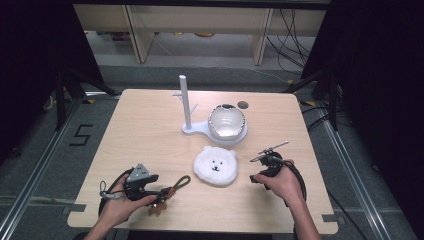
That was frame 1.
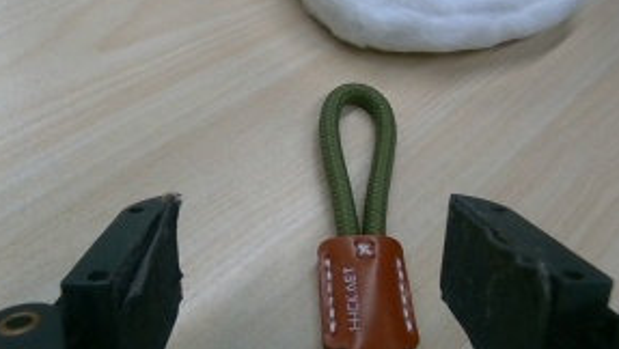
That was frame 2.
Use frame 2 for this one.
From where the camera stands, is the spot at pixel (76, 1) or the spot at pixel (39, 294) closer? the spot at pixel (39, 294)
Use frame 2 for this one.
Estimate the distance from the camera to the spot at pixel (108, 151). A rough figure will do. about 6 inches
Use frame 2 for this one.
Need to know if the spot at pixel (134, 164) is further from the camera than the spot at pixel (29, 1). nope
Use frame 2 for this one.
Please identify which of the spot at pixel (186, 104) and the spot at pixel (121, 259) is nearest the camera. the spot at pixel (121, 259)
